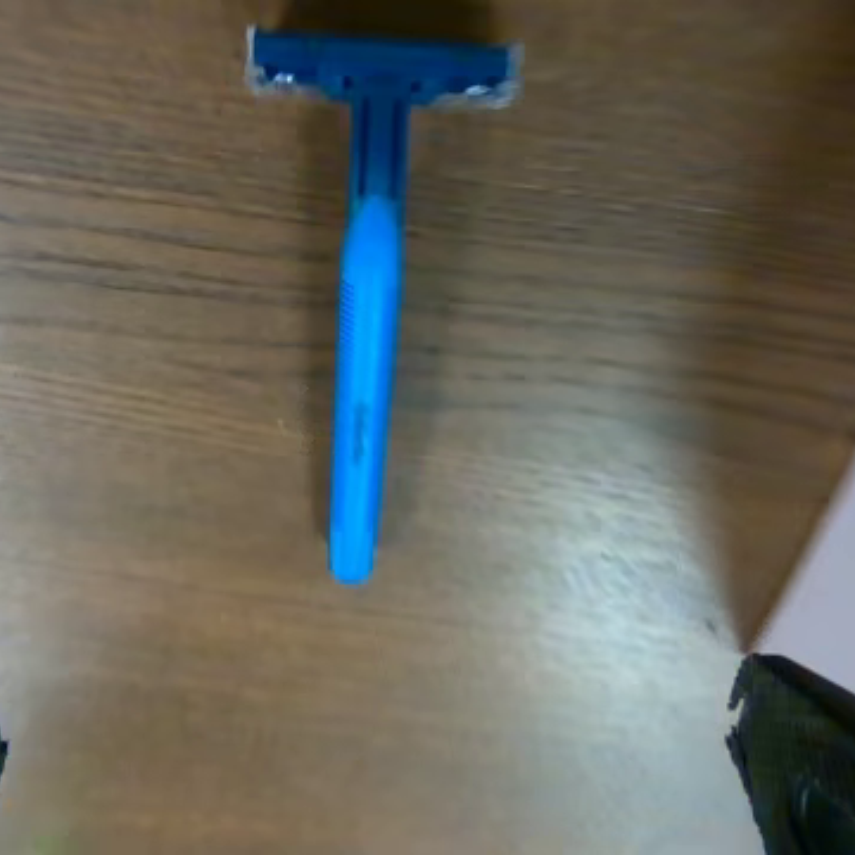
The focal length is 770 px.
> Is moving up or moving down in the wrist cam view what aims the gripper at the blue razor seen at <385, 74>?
Up
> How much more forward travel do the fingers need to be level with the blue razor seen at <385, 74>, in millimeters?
62 mm
